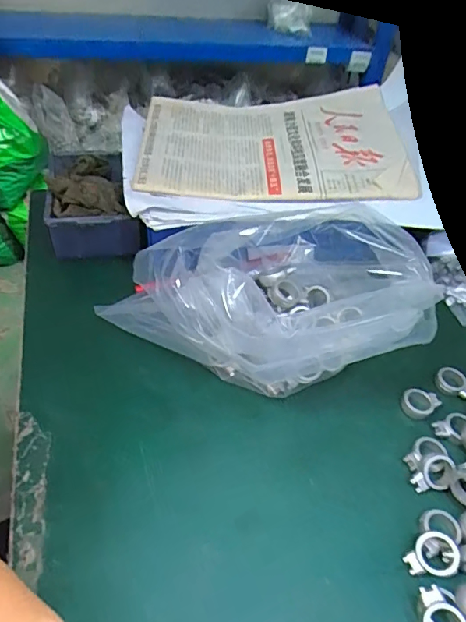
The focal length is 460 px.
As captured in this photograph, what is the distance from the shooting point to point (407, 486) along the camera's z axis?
345 millimetres

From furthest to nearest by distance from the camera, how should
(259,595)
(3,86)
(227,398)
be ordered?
(3,86), (227,398), (259,595)

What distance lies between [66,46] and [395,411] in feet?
7.994

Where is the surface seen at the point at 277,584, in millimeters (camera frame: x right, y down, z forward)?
(28, 174, 293)

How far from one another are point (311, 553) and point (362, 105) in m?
0.461

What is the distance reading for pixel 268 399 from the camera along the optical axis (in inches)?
15.25

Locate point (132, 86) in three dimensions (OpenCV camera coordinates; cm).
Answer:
(-36.9, -81.8, 168.3)

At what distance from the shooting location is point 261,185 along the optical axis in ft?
1.434

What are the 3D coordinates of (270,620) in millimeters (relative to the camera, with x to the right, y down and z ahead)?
(23, 187, 279)

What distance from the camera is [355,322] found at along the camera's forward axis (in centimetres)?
36.7

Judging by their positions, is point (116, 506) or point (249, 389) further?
point (249, 389)

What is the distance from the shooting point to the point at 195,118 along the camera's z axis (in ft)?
1.693

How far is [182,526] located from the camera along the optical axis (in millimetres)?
312

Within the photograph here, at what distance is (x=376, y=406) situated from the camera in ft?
1.301

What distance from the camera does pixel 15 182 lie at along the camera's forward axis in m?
1.573

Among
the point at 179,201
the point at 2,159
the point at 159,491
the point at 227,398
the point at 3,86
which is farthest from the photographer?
the point at 3,86

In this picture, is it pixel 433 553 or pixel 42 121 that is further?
pixel 42 121

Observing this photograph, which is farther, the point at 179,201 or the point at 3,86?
the point at 3,86

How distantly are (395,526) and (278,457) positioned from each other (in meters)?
0.093

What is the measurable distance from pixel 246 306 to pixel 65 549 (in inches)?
7.92

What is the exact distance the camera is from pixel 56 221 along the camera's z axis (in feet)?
1.520

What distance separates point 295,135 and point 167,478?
37.0 centimetres

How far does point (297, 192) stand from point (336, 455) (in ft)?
0.771
